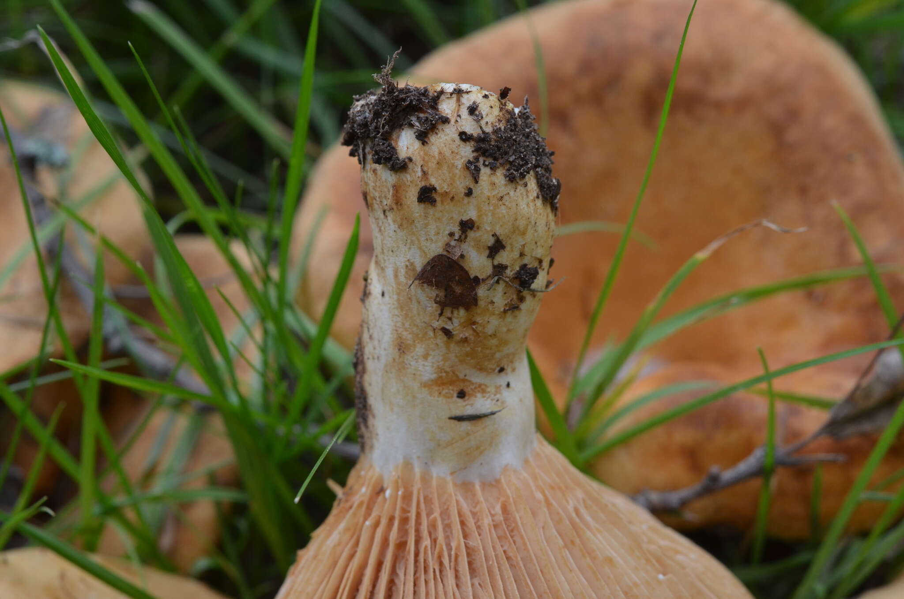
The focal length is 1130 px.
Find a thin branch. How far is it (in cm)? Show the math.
Pixel: (729, 477)
Endpoints: (639, 504), (841, 455)
Size in pixels = √((841 − 639)² + (504 − 455)²) = 208 px
Actual size ≈ 3.0 cm
Depth = focal length × actual size ÷ size in pixels = 1130 × 3.0 ÷ 208 = 16.3 cm
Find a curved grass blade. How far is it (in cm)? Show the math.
Pixel: (766, 472)
Endpoints: (758, 563), (761, 349)
Size in pixels = √((761 − 758)² + (563 − 349)²) = 214 px
Actual size ≈ 3.1 cm
Depth = focal length × actual size ÷ size in pixels = 1130 × 3.1 ÷ 214 = 16.4 cm
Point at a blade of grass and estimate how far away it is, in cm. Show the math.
Pixel: (92, 412)
Endpoints: (87, 547), (100, 252)
Size in pixels = √((100 − 87)² + (547 − 252)²) = 295 px
Actual size ≈ 4.1 cm
Depth = focal length × actual size ÷ size in pixels = 1130 × 4.1 ÷ 295 = 15.7 cm
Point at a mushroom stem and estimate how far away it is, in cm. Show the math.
Pixel: (448, 276)
Endpoints: (448, 84), (448, 471)
Size in pixels = 471 − 84 = 387 px
Actual size ≈ 4.2 cm
Depth = focal length × actual size ÷ size in pixels = 1130 × 4.2 ÷ 387 = 12.3 cm
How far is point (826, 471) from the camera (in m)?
0.18
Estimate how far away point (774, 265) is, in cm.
20.6
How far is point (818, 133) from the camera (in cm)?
20.2
